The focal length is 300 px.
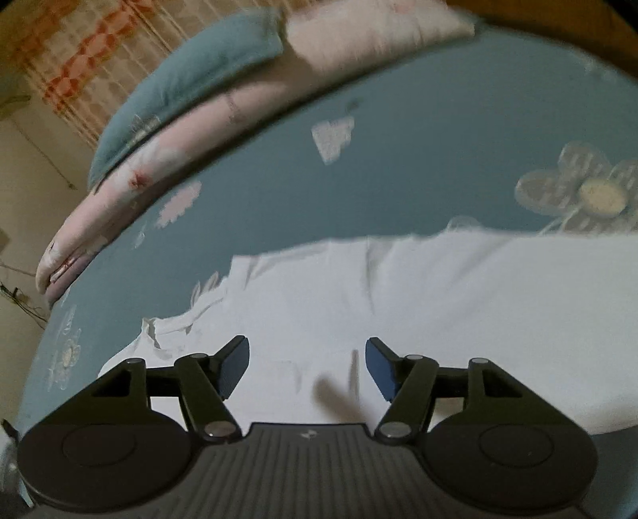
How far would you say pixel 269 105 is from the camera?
556 mm

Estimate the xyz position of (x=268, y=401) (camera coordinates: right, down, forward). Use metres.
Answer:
(-0.029, 0.090, 0.200)

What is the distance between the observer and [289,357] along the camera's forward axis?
215 mm

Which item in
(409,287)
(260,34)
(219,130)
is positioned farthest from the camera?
(219,130)

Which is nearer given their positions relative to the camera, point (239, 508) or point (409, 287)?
point (239, 508)

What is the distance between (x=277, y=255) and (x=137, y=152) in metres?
0.623

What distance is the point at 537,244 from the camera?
163 mm

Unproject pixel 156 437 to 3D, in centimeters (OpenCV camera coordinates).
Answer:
(-3.2, 3.4, 4.9)

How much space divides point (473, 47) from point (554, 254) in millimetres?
528

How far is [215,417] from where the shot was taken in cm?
6.1

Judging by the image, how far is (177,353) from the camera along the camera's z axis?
294mm

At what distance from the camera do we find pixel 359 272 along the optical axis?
228 millimetres

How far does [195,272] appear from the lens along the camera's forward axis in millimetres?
378

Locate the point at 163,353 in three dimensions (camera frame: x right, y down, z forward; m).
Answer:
(-0.170, 0.090, 0.309)

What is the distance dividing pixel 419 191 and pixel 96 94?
2.560 metres

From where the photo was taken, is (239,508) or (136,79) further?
(136,79)

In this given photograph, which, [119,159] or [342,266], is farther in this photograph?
[119,159]

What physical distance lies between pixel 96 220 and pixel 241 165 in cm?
58.7

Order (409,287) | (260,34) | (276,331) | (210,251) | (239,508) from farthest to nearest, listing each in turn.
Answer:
(260,34) → (210,251) → (276,331) → (409,287) → (239,508)

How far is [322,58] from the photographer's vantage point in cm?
49.3

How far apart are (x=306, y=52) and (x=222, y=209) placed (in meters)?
0.387

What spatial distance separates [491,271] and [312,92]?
1.821ft

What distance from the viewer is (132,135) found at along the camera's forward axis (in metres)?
0.618
